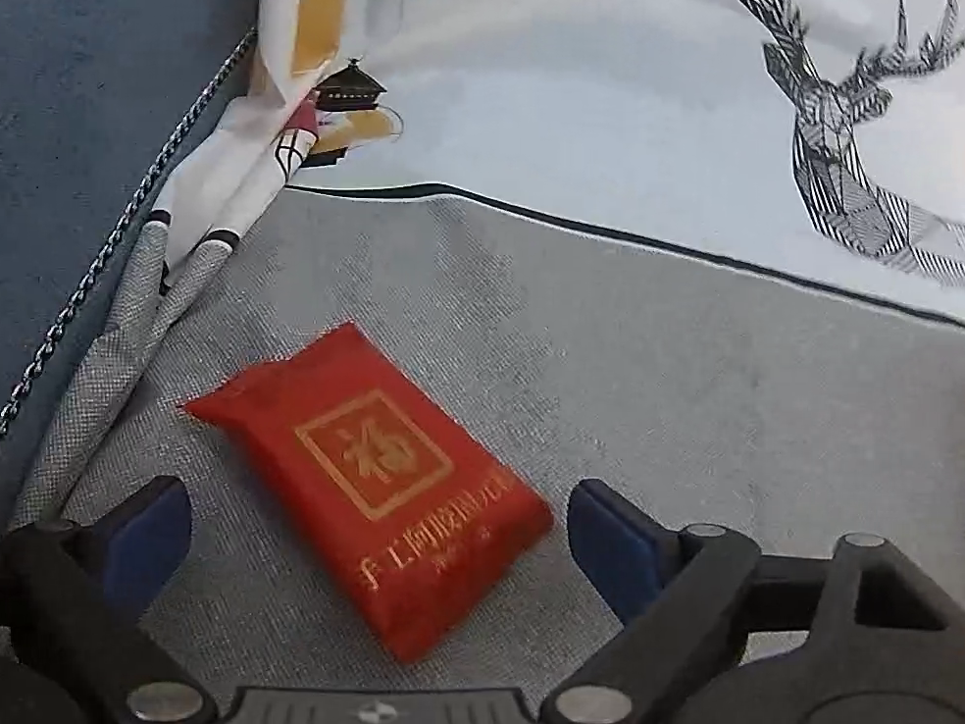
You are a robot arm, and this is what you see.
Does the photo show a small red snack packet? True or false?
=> True
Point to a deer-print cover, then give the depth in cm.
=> (600, 52), 30.7 cm
